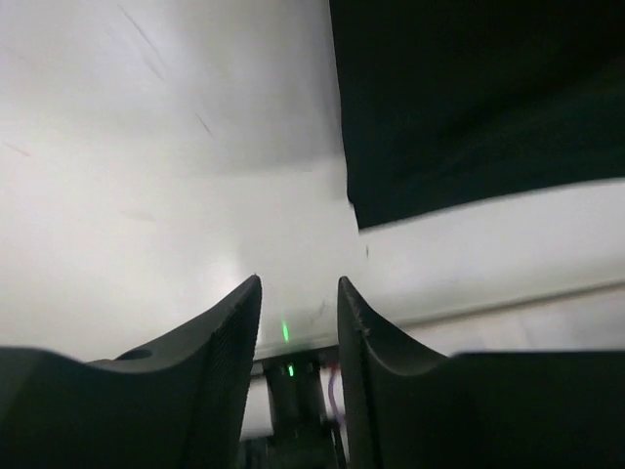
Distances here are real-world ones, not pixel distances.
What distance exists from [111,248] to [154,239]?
0.026 m

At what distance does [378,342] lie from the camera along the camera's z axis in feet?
0.273

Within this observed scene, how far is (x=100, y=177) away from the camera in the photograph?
6.82 inches

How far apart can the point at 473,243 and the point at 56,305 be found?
0.302m

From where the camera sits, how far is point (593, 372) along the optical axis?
1.28 inches

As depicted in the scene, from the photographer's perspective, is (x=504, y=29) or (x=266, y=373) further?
(x=266, y=373)

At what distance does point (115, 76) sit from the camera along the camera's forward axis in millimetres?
136

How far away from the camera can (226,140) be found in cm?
16.8

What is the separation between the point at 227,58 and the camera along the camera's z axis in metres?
0.137

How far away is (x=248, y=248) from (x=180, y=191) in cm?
6.5

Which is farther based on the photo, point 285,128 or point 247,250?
point 247,250

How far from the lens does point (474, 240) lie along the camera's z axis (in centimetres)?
28.4

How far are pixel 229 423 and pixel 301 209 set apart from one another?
0.140 meters

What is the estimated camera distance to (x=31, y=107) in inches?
5.52

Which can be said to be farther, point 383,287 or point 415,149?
point 383,287

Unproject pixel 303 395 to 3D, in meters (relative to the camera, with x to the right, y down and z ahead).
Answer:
(-0.010, 0.168, 0.409)

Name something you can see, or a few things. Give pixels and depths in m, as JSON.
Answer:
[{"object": "shorts", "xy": [469, 98], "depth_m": 0.161}]

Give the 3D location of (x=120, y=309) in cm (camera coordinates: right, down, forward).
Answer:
(-14.2, 5.2, 28.1)
